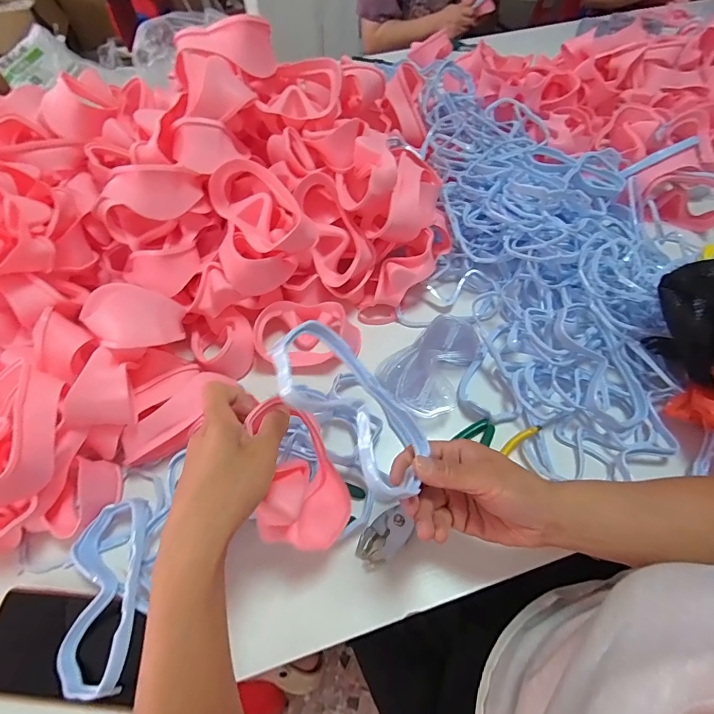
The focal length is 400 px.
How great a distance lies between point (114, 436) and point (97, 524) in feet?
0.283

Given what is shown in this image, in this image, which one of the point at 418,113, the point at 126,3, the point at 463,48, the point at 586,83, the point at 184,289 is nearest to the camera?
the point at 184,289

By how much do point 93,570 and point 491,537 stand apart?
1.189 feet

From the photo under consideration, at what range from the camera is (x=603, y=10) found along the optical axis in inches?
56.80

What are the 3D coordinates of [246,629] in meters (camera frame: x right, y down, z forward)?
(-0.101, 0.247, 0.384)

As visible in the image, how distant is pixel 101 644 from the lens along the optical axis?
38.5cm

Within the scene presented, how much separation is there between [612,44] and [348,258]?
727 mm

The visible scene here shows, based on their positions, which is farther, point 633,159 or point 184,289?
point 633,159

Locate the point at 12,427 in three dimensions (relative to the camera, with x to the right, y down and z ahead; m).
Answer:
(-0.319, 0.063, 0.373)

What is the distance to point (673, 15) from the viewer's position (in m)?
1.122

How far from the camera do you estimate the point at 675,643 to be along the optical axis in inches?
9.14

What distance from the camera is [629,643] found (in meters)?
0.259

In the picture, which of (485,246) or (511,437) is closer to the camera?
(511,437)

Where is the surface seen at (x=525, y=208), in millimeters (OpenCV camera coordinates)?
(229, -204, 536)

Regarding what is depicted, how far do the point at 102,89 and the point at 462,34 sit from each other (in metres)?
1.117

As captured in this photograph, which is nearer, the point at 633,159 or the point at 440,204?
the point at 440,204

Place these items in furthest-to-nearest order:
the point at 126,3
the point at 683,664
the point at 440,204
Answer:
the point at 126,3, the point at 440,204, the point at 683,664

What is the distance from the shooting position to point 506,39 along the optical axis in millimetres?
1171

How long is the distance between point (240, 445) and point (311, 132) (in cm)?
43.1

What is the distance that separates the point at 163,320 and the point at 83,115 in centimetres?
29.4

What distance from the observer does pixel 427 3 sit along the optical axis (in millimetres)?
1234

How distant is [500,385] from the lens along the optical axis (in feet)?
1.681

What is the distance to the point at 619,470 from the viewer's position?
1.470 ft
